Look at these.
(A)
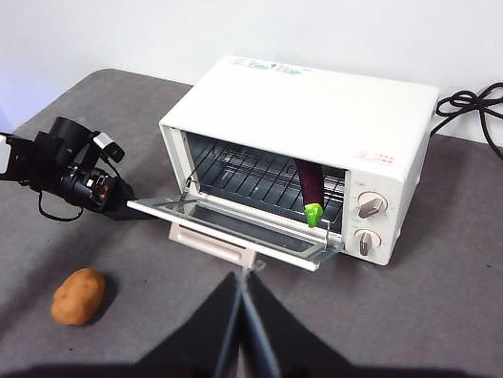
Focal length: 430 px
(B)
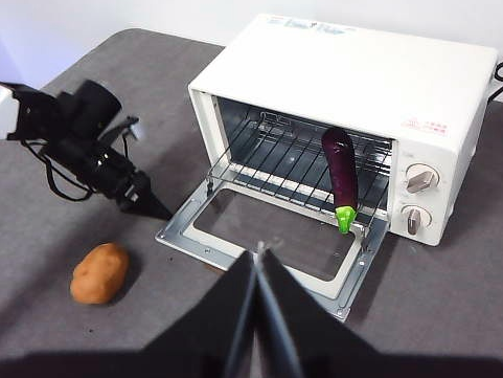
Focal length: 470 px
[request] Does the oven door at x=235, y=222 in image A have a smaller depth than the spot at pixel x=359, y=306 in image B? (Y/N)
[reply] N
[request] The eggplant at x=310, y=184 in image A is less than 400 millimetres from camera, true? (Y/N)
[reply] N
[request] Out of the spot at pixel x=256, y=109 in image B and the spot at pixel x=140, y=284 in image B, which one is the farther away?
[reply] The spot at pixel x=256, y=109 in image B
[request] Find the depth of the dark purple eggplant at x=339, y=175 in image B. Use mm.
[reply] 608 millimetres
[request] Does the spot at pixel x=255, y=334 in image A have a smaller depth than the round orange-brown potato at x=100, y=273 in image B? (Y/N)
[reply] Y
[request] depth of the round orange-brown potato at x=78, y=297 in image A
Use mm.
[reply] 613 millimetres
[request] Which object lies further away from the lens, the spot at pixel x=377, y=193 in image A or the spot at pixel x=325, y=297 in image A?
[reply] The spot at pixel x=325, y=297 in image A
